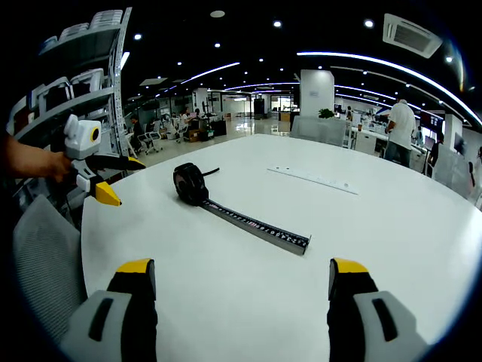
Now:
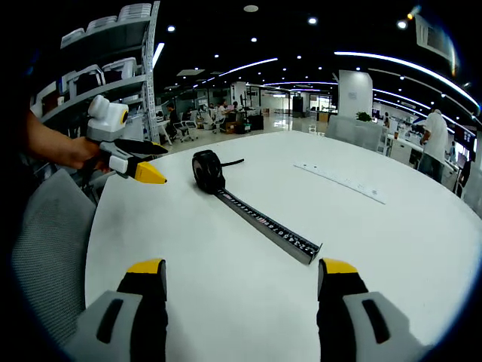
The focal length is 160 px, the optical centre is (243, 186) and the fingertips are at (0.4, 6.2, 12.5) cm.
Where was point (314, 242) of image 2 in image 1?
[303, 235]
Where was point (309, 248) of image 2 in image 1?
[301, 241]
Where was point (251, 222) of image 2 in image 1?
[242, 227]
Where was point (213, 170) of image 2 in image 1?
[196, 183]
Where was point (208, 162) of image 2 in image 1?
[191, 175]
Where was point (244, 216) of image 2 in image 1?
[233, 222]
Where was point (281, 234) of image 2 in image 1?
[273, 234]
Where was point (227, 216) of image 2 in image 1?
[214, 224]
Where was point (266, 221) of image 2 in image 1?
[256, 224]
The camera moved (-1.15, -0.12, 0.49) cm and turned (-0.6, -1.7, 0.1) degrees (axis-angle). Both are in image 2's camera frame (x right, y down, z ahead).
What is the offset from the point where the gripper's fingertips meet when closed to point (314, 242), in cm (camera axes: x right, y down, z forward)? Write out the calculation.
Same point in image 1: (303, 235)
Lens distortion: too large to triangulate
Estimated depth: about 23.0 cm
Right of the camera: about 11.5 cm
Down from the camera: about 9.1 cm
Offset = (right, down, depth) - fingertips = (11.5, 9.1, 23.0) - (0.4, 6.2, 12.5) = (11.1, 2.9, 10.5) cm
Between the fingers? no
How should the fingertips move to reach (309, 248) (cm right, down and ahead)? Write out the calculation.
Same point in image 1: (301, 241)
Lens distortion: too large to triangulate
Estimated depth: about 20.9 cm
Right of the camera: about 9.8 cm
Down from the camera: about 9.2 cm
Offset = (right, down, depth) - fingertips = (9.8, 9.2, 20.9) - (0.4, 6.2, 12.5) = (9.4, 3.0, 8.4) cm
Between the fingers? no
